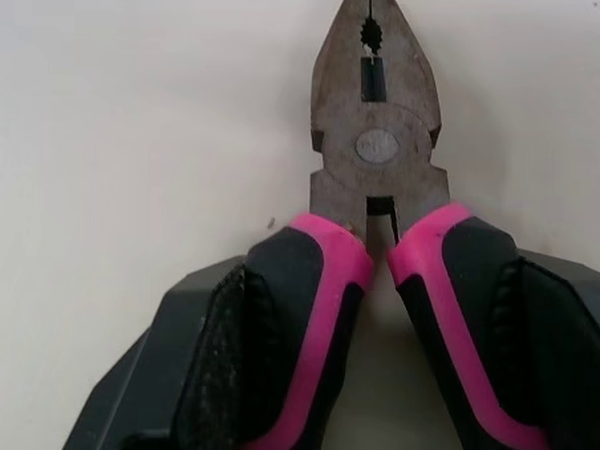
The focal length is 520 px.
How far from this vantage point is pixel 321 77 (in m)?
0.101

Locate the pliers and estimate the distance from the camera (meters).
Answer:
(372,150), 0.093 meters

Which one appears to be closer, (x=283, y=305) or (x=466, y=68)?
(x=283, y=305)

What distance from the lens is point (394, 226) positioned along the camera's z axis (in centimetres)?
9.1

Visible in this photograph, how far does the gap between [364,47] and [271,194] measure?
3.7 centimetres

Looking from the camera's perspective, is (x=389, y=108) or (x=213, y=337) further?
(x=389, y=108)

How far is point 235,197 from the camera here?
112 millimetres

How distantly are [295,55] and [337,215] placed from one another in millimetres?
51

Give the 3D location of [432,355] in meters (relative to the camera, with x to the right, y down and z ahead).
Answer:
(0.020, 0.020, 0.078)

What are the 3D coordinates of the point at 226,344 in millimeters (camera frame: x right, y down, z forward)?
(-10, 16, 70)

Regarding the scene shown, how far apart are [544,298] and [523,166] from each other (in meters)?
0.048

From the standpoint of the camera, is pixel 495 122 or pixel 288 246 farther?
pixel 495 122

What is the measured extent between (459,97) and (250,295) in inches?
2.70

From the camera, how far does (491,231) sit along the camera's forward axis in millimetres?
81

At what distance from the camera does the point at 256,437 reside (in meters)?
0.072

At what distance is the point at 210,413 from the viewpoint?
6.3cm

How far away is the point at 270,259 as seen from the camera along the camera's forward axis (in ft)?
0.272

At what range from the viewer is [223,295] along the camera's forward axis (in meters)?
0.071
